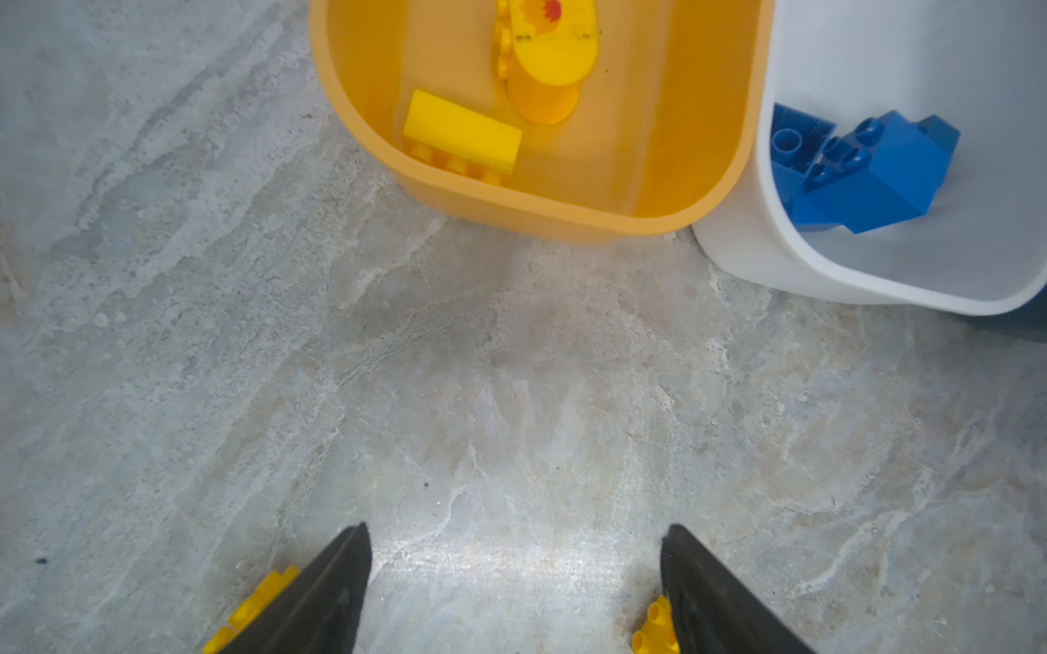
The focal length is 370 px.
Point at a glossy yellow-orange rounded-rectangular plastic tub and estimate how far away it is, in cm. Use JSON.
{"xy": [627, 171], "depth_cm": 19.9}
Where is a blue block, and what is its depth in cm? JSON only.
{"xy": [878, 175], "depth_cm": 17.1}
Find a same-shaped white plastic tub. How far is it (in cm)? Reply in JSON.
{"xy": [921, 58], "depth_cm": 22.6}
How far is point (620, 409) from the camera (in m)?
0.20
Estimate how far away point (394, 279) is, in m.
0.18
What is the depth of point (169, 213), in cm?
17.0
